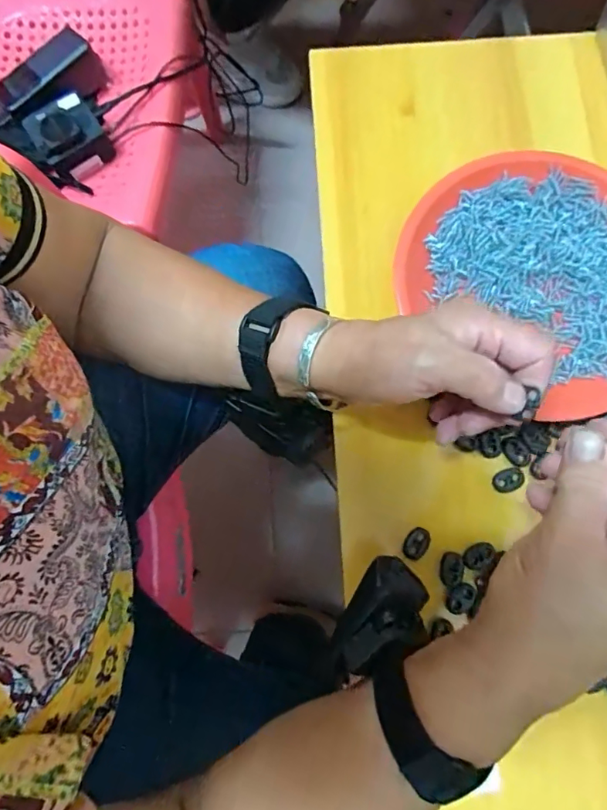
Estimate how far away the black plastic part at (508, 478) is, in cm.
33.8
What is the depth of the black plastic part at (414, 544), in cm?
33.3
